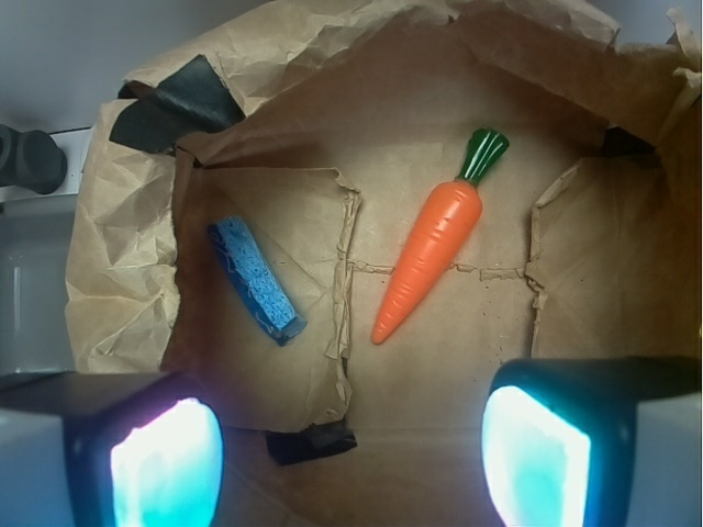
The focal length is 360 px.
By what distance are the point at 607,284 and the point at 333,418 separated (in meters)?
0.170

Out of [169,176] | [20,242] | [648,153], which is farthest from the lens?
[20,242]

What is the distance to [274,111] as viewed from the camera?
192 millimetres

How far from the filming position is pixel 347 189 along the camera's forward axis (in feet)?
0.654

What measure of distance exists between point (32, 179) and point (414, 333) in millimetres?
259

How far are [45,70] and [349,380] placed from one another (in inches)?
10.12

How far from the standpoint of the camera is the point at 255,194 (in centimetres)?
20.8

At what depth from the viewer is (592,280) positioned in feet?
0.633

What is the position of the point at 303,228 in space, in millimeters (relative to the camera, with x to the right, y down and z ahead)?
(-17, -23, 206)

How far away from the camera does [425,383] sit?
19.9cm

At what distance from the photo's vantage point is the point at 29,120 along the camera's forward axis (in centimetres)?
23.4

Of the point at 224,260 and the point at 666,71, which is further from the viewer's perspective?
the point at 224,260

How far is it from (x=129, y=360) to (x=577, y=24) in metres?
0.190

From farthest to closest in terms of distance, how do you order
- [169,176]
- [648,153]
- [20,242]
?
[20,242] → [648,153] → [169,176]

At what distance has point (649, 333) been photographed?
18.2cm

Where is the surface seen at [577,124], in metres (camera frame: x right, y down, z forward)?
(0.134, -0.080, 0.190)

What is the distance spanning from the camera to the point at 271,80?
12.2 centimetres

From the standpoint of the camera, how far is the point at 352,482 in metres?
0.198

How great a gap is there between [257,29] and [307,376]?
16.4 centimetres

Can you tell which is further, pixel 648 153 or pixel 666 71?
pixel 648 153

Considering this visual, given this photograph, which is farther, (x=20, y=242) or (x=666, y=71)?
(x=20, y=242)

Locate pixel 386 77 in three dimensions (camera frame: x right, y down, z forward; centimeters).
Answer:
(2.6, -9.6, 17.8)

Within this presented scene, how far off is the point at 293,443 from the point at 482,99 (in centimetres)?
21.6
